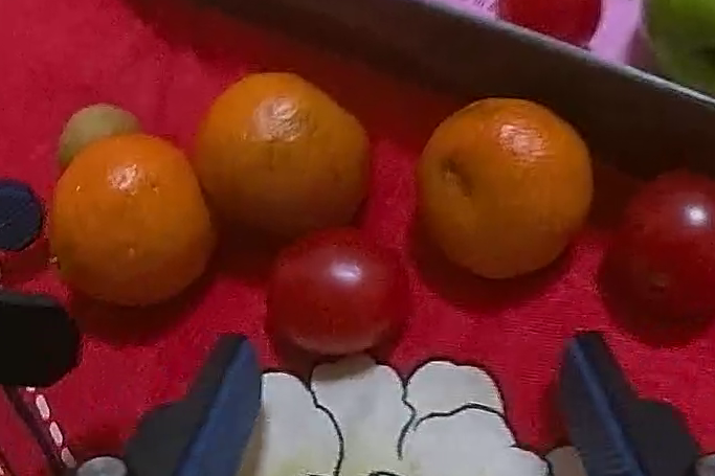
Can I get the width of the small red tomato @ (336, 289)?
About 3.0 cm.
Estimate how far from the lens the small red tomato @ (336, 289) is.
About 13.0 cm.
